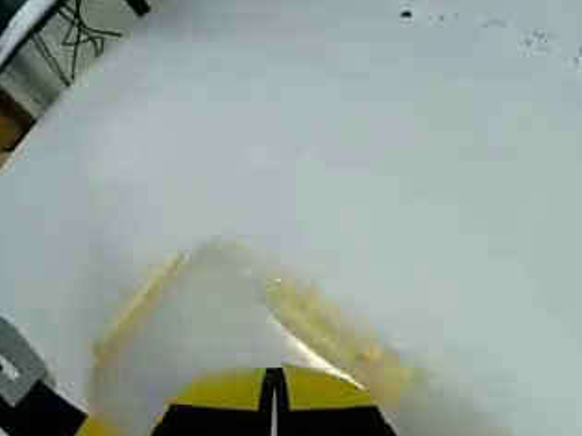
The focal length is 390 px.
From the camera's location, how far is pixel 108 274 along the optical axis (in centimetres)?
30.2

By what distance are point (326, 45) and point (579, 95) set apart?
22.9 centimetres

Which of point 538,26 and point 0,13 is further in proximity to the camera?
point 0,13

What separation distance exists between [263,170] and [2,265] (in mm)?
366

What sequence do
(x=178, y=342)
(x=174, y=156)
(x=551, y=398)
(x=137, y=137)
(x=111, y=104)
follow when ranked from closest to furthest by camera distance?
1. (x=551, y=398)
2. (x=178, y=342)
3. (x=174, y=156)
4. (x=137, y=137)
5. (x=111, y=104)

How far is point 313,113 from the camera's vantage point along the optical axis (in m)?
0.300

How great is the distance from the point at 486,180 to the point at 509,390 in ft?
0.403

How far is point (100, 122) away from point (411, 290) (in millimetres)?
427

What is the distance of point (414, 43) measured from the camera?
297mm

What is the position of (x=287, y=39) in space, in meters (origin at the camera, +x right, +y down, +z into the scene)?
(-0.002, -0.182, 0.371)

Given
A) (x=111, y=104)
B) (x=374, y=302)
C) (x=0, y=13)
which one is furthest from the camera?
(x=0, y=13)

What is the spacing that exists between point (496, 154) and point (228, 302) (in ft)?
0.641

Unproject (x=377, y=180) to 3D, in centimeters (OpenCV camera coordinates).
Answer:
(5.6, -2.4, 24.7)

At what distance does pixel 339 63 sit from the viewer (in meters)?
0.319

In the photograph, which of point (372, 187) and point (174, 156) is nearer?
point (372, 187)

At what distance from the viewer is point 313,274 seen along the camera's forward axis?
23.3 centimetres

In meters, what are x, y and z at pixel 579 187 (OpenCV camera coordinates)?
(0.173, -0.015, 0.187)

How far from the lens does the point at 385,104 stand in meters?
0.276

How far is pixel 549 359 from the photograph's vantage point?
0.509 feet

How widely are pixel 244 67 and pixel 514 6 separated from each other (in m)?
0.274

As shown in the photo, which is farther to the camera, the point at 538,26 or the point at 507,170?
the point at 538,26

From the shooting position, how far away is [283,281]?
0.781ft

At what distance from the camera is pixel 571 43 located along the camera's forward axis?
232 millimetres
